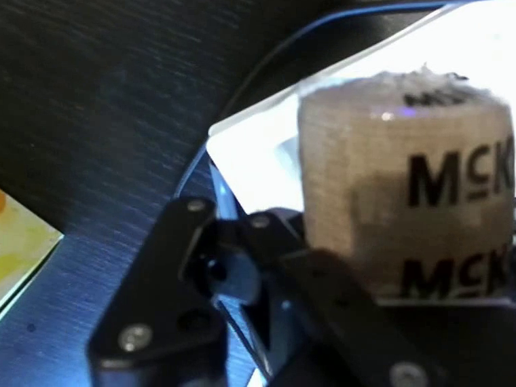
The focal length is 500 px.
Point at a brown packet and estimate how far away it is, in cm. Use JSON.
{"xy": [394, 183], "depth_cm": 10.9}
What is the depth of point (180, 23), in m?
0.23
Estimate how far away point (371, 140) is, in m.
0.11
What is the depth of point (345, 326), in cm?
8.0
